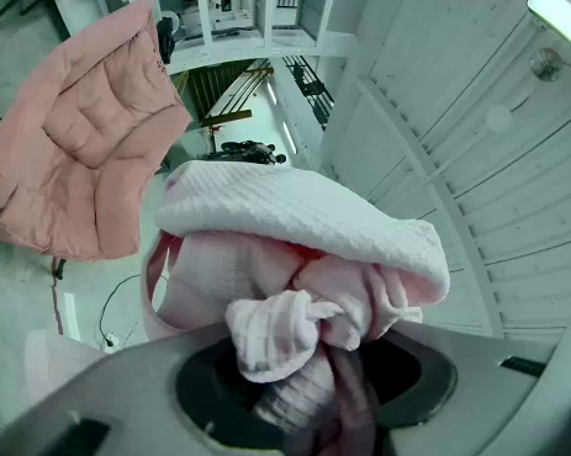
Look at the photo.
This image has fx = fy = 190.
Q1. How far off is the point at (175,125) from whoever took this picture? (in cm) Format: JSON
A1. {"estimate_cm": 78.8}

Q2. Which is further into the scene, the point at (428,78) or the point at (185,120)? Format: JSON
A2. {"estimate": "point at (428,78)"}

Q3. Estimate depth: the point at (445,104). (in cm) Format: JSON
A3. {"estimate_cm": 110.9}

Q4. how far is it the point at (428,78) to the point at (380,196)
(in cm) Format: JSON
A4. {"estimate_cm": 175.2}

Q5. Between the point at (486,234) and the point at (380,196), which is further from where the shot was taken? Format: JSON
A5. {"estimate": "point at (380,196)"}

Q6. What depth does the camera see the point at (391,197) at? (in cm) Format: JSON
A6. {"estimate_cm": 234.7}

